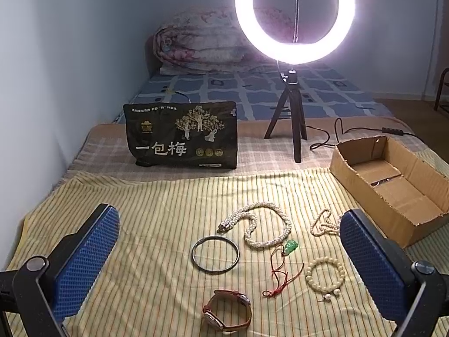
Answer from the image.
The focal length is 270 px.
Which is nearest the camera out of the bag and the pendant?
pendant

What is the length of the bag at its widest or tallest, whichever is longer (millimeters)? Just the number.
236

How wide is the bag from the gripper's point of view (millimeters)? Just the number.
134

